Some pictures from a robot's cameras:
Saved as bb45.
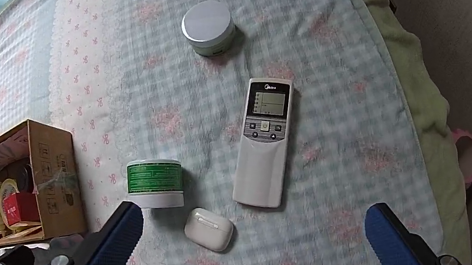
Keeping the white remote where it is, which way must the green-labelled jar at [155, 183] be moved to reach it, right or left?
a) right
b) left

a

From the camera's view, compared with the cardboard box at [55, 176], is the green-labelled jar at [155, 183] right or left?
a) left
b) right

b

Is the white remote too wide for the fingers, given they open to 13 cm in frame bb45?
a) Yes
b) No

b

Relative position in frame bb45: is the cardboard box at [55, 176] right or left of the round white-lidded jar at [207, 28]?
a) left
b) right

a

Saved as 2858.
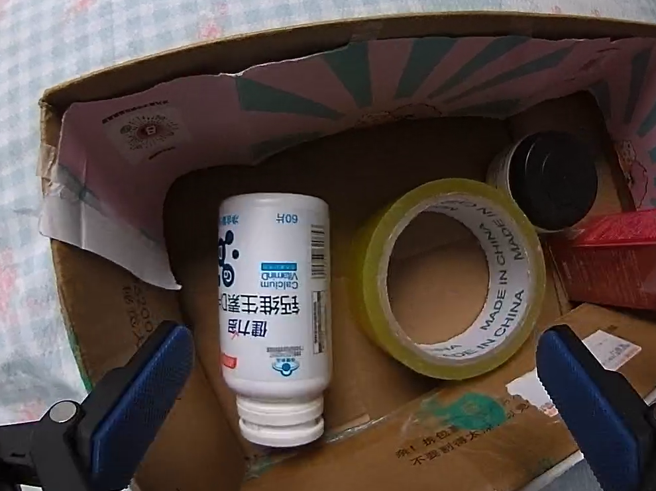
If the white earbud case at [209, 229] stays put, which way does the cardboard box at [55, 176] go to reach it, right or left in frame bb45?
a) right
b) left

a

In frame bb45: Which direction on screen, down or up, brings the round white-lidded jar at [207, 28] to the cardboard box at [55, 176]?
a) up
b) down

b

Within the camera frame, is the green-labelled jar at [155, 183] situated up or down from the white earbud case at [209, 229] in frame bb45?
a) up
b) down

a

